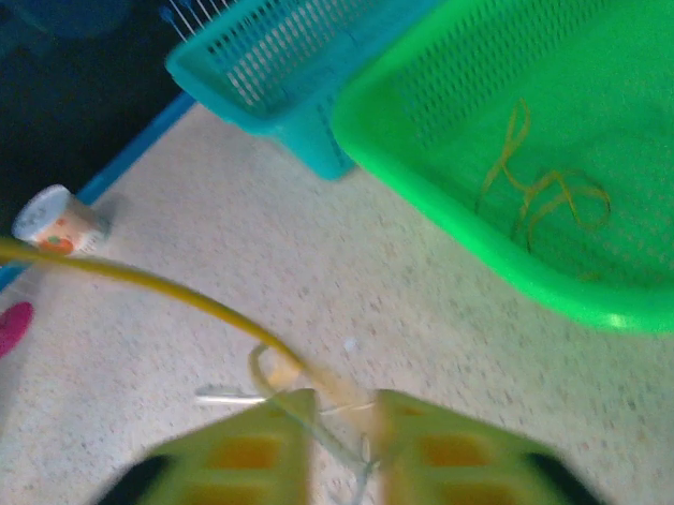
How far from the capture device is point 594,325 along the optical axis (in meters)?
0.157

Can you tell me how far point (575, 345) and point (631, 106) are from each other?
0.193 meters

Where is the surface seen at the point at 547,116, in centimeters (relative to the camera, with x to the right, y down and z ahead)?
(16.8, -10.8, 33.2)

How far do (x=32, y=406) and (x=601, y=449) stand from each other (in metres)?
0.460

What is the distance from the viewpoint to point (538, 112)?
338 millimetres

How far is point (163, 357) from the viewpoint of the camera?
360 millimetres

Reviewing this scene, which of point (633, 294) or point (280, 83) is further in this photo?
point (280, 83)

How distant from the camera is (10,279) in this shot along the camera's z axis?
570mm

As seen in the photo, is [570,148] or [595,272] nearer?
[595,272]

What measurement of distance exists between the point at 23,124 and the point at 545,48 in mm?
624

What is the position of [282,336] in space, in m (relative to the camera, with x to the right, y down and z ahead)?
(-0.042, 0.064, 0.323)

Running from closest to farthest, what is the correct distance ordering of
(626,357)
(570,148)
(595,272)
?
(626,357) → (595,272) → (570,148)

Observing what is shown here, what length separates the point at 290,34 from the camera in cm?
50.6

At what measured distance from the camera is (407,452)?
65 millimetres

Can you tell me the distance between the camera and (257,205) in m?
0.425

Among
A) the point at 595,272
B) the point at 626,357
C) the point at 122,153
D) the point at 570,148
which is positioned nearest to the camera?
the point at 626,357

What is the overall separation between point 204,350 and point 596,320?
0.941 ft

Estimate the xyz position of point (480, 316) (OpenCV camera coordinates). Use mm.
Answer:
(92, 42, 270)

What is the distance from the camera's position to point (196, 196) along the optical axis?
47.7 centimetres

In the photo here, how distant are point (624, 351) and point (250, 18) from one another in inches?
18.90

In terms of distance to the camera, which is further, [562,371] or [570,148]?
[570,148]

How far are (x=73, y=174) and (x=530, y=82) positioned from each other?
24.06 inches

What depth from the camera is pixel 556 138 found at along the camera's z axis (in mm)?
317
